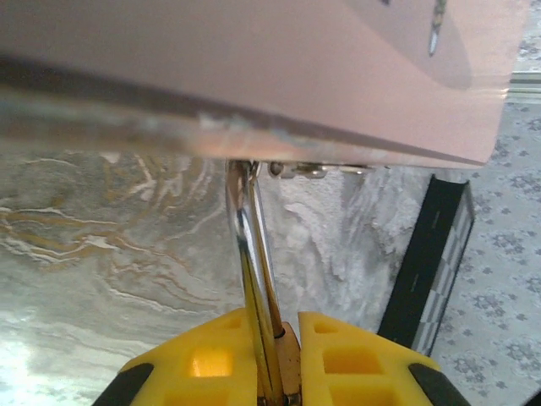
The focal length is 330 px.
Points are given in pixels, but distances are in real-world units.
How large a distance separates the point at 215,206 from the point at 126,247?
0.041m

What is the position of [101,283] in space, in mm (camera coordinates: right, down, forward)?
(-59, 27, 111)

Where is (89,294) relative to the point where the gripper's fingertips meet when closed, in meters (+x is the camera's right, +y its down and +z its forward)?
(-0.063, -0.005, 0.016)

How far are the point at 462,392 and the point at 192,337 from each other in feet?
2.162

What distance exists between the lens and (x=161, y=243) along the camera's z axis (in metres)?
0.127

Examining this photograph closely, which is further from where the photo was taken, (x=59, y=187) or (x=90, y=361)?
(x=90, y=361)

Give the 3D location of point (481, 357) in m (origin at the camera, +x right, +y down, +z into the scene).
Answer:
(0.353, 0.263, 0.560)

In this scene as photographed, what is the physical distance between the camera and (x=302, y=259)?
213 millimetres

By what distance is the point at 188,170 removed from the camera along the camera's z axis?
0.128m

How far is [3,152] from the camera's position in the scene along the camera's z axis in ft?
0.271

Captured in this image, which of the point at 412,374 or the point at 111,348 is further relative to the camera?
the point at 111,348

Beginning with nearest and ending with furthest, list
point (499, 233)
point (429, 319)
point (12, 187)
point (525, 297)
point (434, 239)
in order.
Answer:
point (12, 187), point (434, 239), point (429, 319), point (525, 297), point (499, 233)

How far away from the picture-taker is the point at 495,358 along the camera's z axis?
0.550 metres

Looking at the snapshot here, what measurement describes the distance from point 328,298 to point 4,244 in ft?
0.714

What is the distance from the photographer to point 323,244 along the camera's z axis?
232 mm

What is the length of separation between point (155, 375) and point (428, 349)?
53.8 cm

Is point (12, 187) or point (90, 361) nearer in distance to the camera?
point (12, 187)

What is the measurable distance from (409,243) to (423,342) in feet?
0.463

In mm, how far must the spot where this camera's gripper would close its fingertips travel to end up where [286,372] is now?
16

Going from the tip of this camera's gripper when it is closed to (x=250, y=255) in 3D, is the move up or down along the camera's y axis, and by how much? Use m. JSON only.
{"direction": "up", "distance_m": 0.023}

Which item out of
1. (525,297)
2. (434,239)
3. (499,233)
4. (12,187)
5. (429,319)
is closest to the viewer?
(12,187)

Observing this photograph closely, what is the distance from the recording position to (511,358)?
539mm

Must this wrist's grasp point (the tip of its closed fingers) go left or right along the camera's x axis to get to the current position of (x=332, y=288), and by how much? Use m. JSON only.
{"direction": "right", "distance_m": 0.045}

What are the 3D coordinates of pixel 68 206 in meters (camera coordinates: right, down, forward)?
(-0.061, 0.001, 0.097)

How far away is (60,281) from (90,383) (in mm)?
44

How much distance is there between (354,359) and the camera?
7.1 cm

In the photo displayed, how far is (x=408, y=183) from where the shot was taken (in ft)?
1.157
